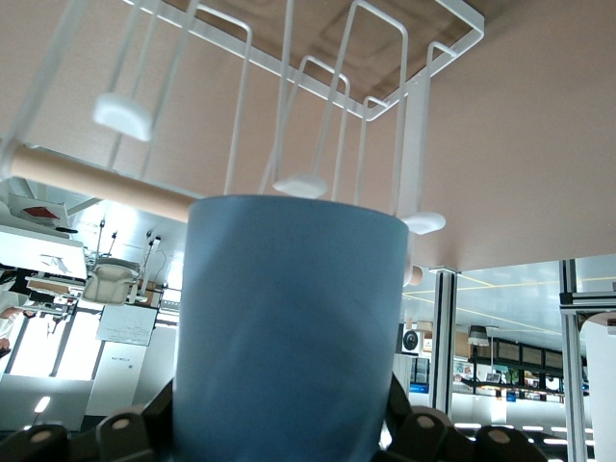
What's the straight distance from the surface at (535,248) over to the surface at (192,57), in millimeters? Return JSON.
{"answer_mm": 658}

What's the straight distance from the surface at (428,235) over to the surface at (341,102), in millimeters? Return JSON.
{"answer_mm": 416}

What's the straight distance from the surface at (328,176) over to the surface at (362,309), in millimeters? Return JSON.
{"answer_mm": 388}

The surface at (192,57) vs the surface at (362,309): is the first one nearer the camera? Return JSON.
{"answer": false}

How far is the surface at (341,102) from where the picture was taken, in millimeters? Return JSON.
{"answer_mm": 341}

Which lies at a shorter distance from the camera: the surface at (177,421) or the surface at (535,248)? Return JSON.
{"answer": "surface at (177,421)"}

